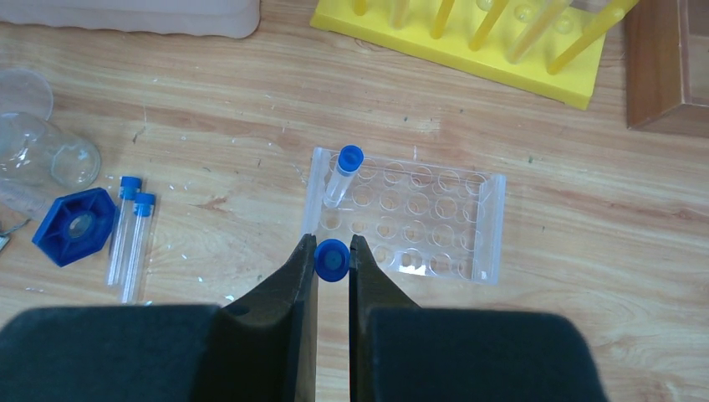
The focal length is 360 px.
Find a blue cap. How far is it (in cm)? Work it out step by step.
Pixel: (331, 251)
Opposite edges: (332, 239), (332, 281)
Apparent size = 281 - 239 = 42 px
Physical size ~ 1.4 cm
Depth = focal length * physical size / apparent size = 360 * 1.4 / 42 = 12.0 cm
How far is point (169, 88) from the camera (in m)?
0.291
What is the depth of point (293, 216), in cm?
27.3
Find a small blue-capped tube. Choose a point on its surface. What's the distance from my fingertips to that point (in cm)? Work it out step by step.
Where the fingertips would meet: at (336, 246), depth ~ 14.9 cm
Small blue-capped tube: at (131, 183), depth ~ 26.8 cm
Ahead = object depth - fingertip depth = 26.8 - 14.9 = 11.9 cm
Right of the fingertips ~ -15.9 cm
Down from the fingertips ~ -3.1 cm
Total distance = sqrt(ahead**2 + right**2 + down**2) = sqrt(11.9**2 + (-15.9)**2 + (-3.1)**2) = 20.1 cm
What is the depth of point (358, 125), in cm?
28.6
